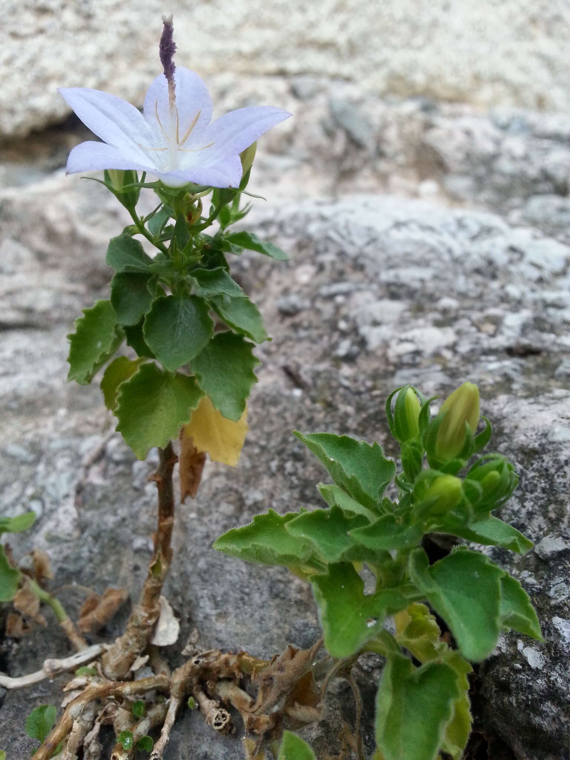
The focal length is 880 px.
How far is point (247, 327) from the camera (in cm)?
16.5
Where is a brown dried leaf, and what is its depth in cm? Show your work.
Position in the image: (190, 467)
Edge pixels: (182, 430), (191, 498)
Size in pixels = √((191 - 182)² + (498 - 430)²) = 69 px
Real size ≈ 1.4 cm
Distance from the camera = focal length × real size / size in pixels = 880 × 1.4 / 69 = 17.9 cm
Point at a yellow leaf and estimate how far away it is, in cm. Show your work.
Position in the image: (216, 432)
Edge pixels: (192, 412), (239, 453)
Size in pixels = √((239 - 192)² + (453 - 412)²) = 62 px
Real size ≈ 1.2 cm
Distance from the camera = focal length × real size / size in pixels = 880 × 1.2 / 62 = 17.0 cm
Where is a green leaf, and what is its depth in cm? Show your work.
Position in the image: (463, 597)
Edge pixels: (422, 549), (493, 648)
Size in pixels = √((493 - 422)² + (648 - 549)²) = 122 px
Real size ≈ 1.9 cm
Distance from the camera = focal length × real size / size in pixels = 880 × 1.9 / 122 = 13.7 cm
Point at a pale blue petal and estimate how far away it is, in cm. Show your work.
Position in the image: (235, 133)
Edge pixels: (184, 167), (279, 108)
Size in pixels = √((279 - 184)² + (167 - 108)²) = 112 px
Real size ≈ 1.9 cm
Distance from the camera = focal length × real size / size in pixels = 880 × 1.9 / 112 = 14.9 cm
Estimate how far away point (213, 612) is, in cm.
18.3
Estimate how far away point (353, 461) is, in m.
0.154
